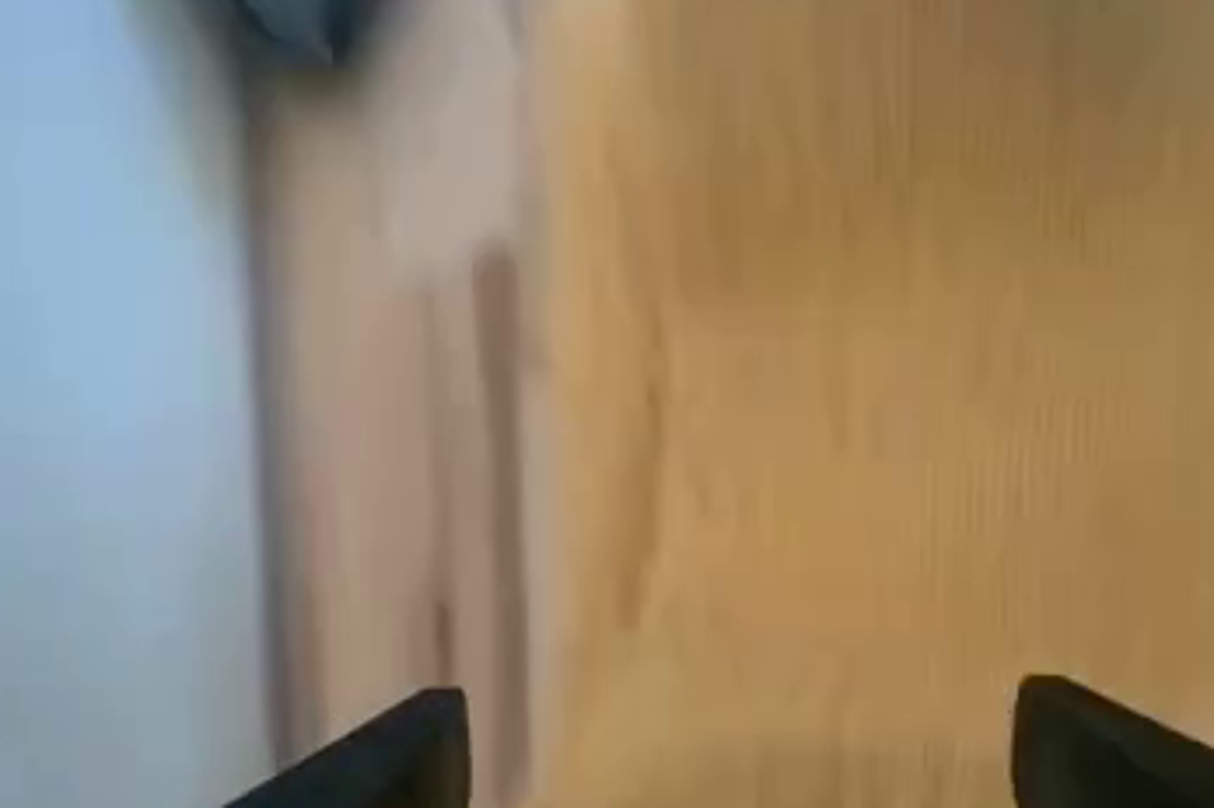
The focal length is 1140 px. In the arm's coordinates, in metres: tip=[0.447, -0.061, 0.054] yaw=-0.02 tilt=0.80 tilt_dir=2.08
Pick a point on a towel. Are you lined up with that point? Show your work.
Towel: pixel (991, 428)
Going straight down, the gripper lands at: (915, 795)
Offset right in the image: about 0.017 m
Offset up in the image: about 0.051 m
Image right, in the arm's axes = (cos(yaw), sin(yaw)) = (cos(-0.02), sin(-0.02)) = (1.000, -0.020)
Image up, in the arm's axes = (-sin(yaw), cos(yaw)) = (0.020, 1.000)
Move = offset right * image right + offset up * image up = 0.017 * (1.000, -0.020) + 0.051 * (0.020, 1.000) = (0.018, 0.051) m
Goal = tip + move = (0.447, -0.061) + (0.018, 0.051) = (0.465, -0.010) m
Distance to move = sqrt(0.018^2 + 0.051^2) = 0.054 m
Lined up (within 0.02 m)? 0.054 >= 0.02, so no
